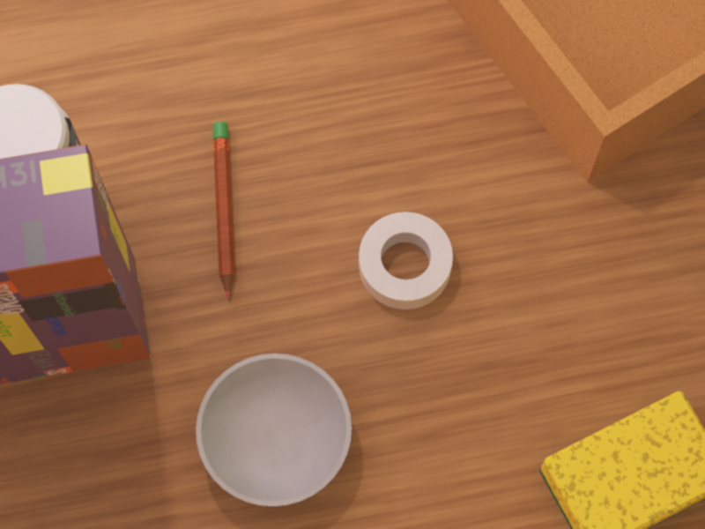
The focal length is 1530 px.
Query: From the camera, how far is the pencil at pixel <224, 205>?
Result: 99.1 centimeters.
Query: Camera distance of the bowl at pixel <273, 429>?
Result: 94.9 centimeters.
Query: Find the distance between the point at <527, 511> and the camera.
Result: 93.6 centimeters.
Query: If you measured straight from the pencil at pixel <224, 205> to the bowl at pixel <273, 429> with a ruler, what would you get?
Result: 15.0 centimeters.
